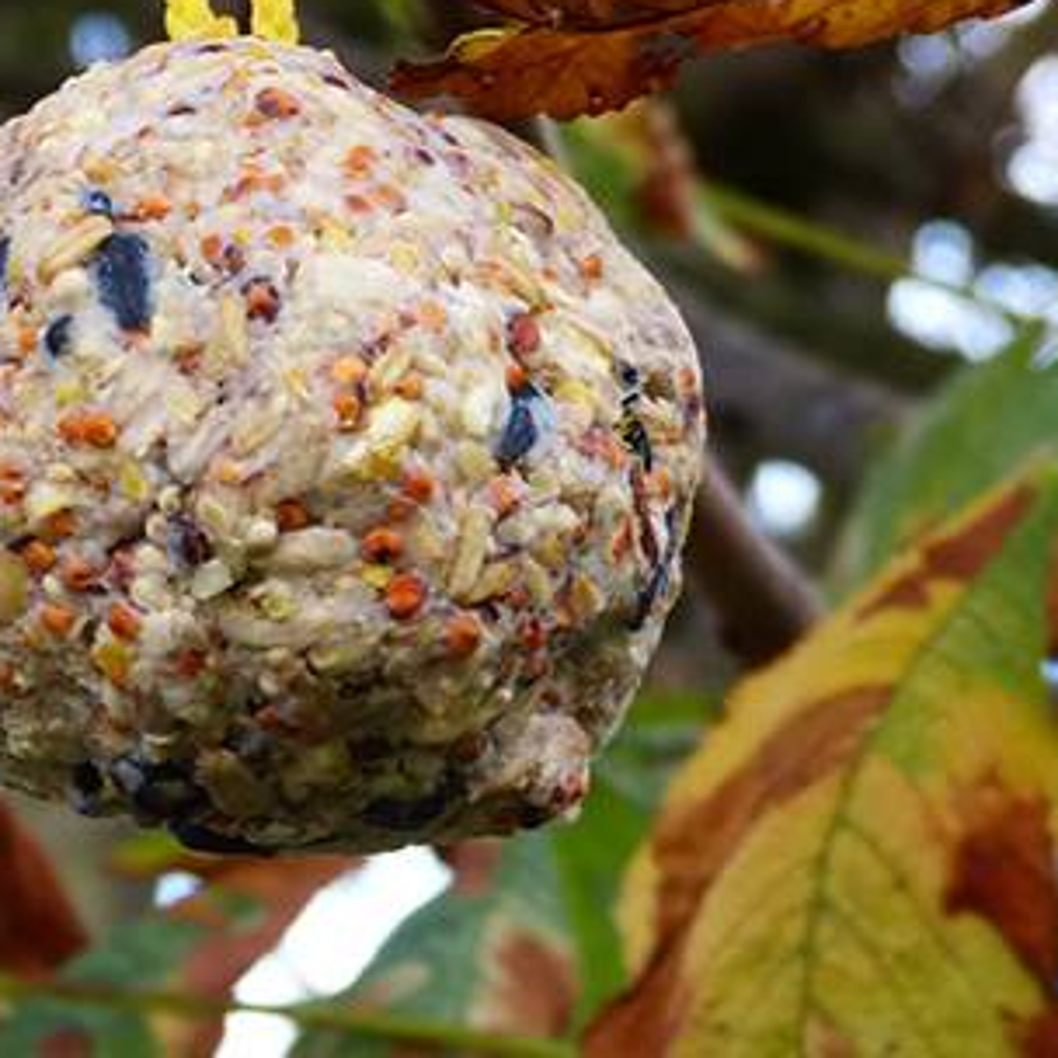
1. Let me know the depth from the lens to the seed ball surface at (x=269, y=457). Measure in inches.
13.5 inches
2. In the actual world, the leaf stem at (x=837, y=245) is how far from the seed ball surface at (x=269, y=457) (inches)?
9.4 inches
